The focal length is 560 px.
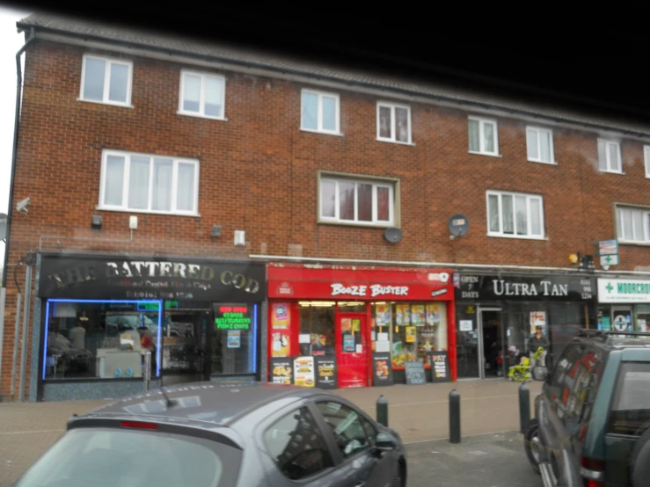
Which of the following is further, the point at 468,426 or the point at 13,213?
the point at 13,213

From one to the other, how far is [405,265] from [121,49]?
868cm

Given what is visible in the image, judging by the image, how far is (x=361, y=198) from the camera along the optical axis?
589 inches

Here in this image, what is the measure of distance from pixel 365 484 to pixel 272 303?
383 inches

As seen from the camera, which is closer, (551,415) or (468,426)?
(551,415)

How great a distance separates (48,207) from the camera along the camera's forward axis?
11953 mm

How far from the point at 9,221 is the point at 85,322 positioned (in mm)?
2613

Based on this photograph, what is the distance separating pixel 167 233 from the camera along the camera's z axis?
12.8 metres

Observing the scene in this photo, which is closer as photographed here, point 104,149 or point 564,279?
point 104,149

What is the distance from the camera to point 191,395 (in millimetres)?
3801

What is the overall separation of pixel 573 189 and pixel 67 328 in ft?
49.3

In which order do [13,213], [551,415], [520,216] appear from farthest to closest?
[520,216]
[13,213]
[551,415]

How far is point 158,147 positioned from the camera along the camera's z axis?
13.0 meters

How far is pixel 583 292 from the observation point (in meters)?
17.1

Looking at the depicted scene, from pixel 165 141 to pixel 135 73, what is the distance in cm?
171

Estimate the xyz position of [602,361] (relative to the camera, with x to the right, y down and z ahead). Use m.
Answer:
(2.10, 0.90, 4.26)

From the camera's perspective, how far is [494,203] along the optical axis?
653 inches

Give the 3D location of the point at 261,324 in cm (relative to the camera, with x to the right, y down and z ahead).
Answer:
(-150, 193, 1333)

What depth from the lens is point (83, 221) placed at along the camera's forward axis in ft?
39.9

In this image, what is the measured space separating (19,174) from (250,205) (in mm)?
4975

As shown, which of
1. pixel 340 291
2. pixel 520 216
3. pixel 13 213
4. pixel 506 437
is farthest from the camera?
pixel 520 216

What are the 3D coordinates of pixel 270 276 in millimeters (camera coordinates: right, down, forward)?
(-1303, 788, 13398)

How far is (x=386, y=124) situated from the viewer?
15.4 meters
